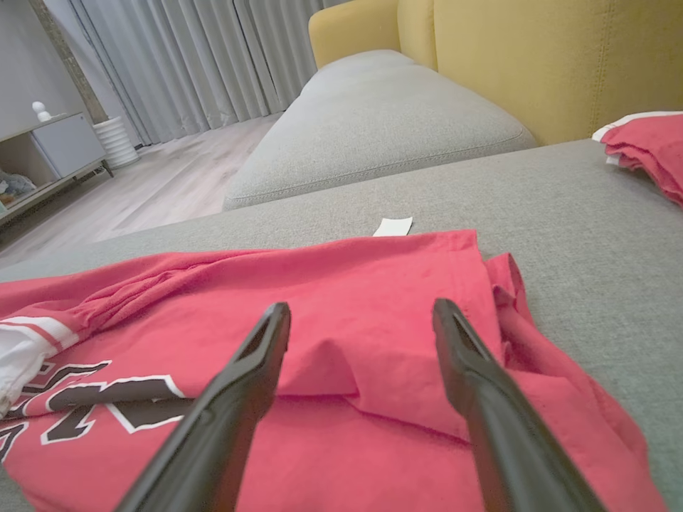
<question>which is nearer, point 274,94 or point 135,304</question>
<answer>Point 135,304.</answer>
<question>Using depth, how far is point 212,330 from point 135,304?</question>
<answer>6.7 cm.</answer>
<question>Which is further into the scene, point 212,330 or point 612,392?</question>
<answer>Point 212,330.</answer>
<question>Camera-to-point 170,447 range?</question>
<answer>6.4 cm.</answer>
